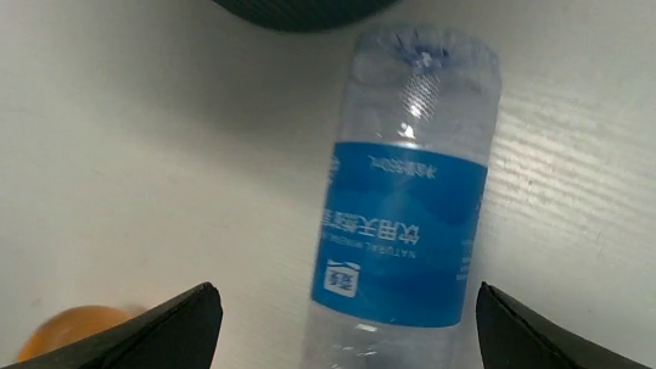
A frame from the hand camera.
camera depth of the bottle at (x=409, y=162) - 17.5 centimeters
the bottle at (x=409, y=162) lateral offset - right: 2.1 centimeters
